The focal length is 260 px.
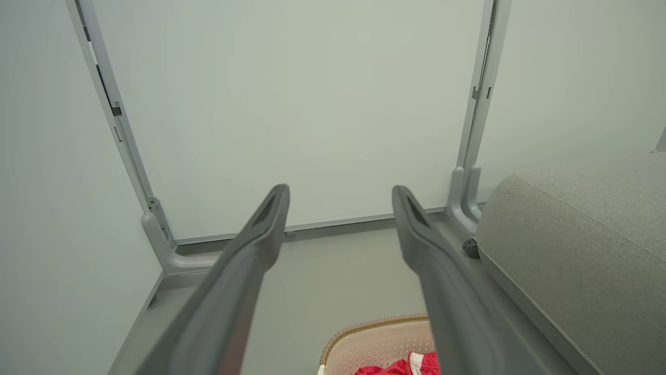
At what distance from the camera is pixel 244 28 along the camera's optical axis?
1.924 ft

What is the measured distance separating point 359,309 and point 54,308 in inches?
23.07

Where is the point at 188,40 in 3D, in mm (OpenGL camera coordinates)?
(-334, 322, -574)

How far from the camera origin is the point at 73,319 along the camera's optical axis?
0.378 m

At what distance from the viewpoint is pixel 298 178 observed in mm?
774

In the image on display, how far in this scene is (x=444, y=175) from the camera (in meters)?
0.869

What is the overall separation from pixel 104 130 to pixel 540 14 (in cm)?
113.9

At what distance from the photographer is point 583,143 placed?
0.919 m

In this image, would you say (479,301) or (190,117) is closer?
(479,301)

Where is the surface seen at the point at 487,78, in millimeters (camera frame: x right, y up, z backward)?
(463, 305, -752)

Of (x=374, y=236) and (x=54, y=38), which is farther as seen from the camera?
(x=374, y=236)

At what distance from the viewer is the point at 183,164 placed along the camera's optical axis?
691mm

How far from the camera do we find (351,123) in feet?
2.409

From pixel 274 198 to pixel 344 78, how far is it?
2.123ft

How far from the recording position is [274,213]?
0.088 metres

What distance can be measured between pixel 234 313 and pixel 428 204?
0.921 metres

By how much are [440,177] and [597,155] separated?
68.7 cm

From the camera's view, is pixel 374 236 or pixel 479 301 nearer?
pixel 479 301

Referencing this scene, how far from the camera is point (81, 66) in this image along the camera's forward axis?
44.0 cm

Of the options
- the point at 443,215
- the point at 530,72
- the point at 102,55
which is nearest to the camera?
the point at 102,55

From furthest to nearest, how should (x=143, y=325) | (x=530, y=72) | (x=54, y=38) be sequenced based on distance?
(x=530, y=72), (x=143, y=325), (x=54, y=38)

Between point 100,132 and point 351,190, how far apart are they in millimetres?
634

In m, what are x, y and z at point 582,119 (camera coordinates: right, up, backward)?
(0.893, 0.218, -0.872)
